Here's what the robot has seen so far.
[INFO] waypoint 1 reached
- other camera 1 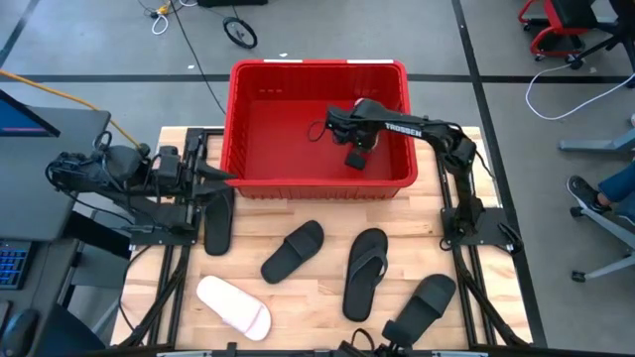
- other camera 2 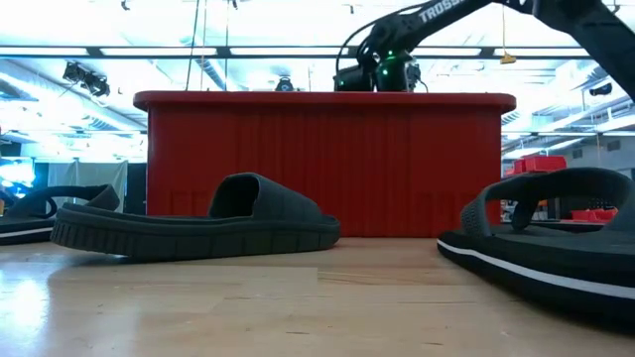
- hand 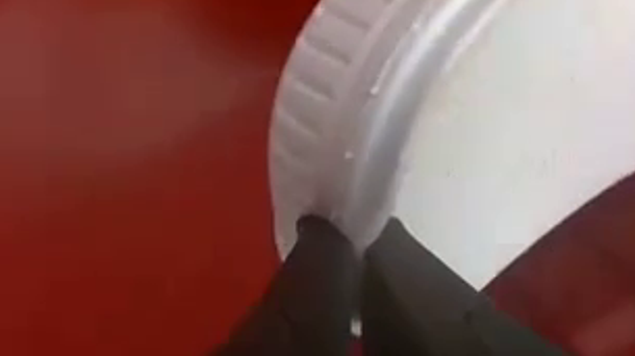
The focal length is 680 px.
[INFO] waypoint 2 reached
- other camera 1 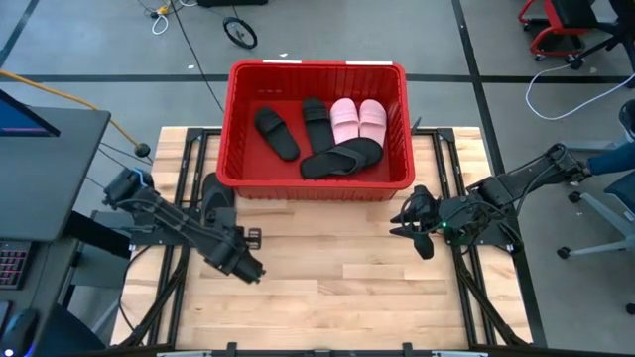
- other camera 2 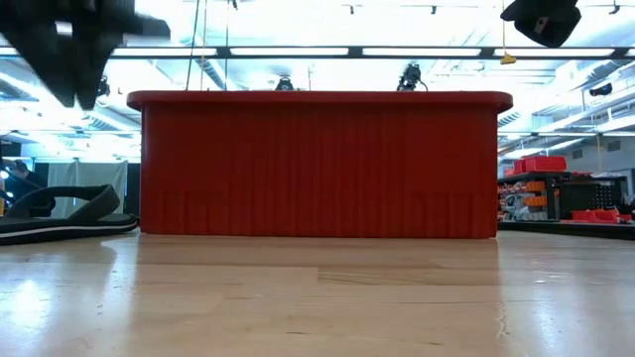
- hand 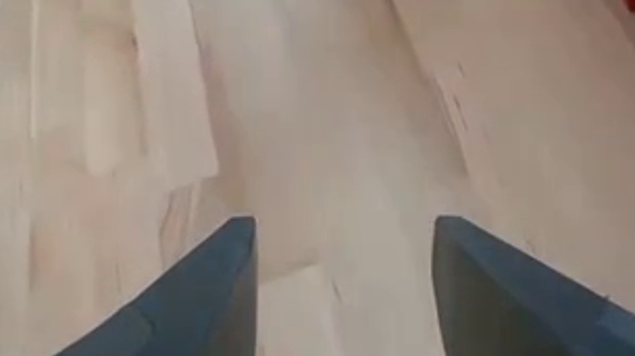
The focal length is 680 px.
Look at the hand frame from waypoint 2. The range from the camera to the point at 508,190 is 358 millimetres.
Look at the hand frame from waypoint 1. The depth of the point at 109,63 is 172 millimetres.
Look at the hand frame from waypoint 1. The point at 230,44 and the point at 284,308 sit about 120 millimetres from each other.
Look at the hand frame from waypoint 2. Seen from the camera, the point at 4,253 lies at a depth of 443 millimetres.
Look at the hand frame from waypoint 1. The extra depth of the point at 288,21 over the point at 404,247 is 89 millimetres.
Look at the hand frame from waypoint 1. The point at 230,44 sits 181 millimetres from the camera.
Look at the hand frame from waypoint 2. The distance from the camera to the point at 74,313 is 405 millimetres.
